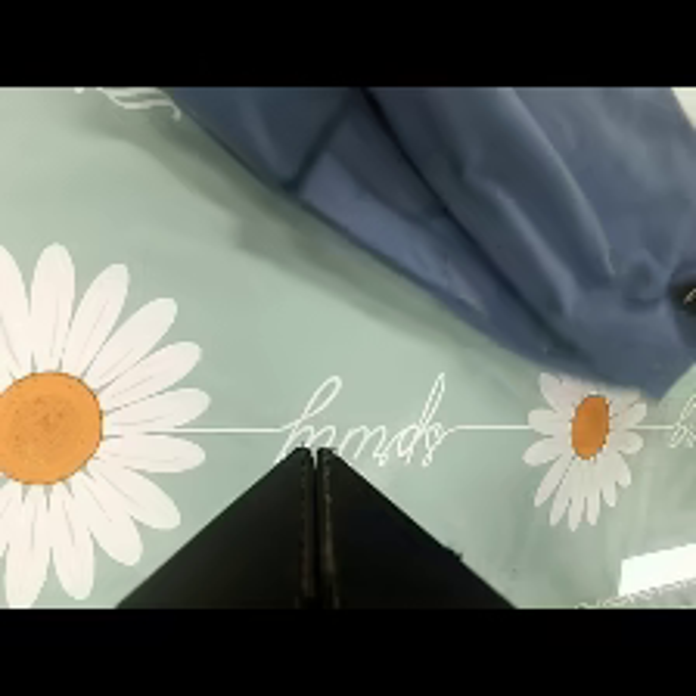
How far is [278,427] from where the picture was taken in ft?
0.98

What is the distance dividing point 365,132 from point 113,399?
0.15 m

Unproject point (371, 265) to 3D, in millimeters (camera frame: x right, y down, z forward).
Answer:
(20, -40, 320)

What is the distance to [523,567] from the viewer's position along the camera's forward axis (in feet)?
1.33

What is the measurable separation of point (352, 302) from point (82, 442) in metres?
0.12

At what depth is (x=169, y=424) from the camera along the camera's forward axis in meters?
0.27

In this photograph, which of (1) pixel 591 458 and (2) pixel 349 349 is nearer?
(2) pixel 349 349

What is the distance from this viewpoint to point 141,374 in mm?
261

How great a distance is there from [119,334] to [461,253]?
16.8 centimetres

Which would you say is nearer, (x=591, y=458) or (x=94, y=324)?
(x=94, y=324)

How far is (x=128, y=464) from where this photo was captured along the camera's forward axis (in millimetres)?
262

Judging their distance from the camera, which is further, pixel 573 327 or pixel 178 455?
pixel 573 327

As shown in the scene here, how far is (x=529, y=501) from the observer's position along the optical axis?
0.40 m

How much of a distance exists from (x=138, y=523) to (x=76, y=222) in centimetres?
10.7

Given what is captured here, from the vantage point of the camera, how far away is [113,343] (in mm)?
254

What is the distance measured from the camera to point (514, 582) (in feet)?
1.32

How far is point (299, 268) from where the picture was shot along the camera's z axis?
298 millimetres

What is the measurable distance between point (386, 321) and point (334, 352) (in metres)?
0.03

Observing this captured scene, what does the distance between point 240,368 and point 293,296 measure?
3.6 cm

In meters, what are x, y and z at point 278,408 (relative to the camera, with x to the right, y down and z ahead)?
(-0.018, 0.019, 0.298)

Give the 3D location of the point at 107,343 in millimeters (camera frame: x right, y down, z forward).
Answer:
(-74, -6, 253)
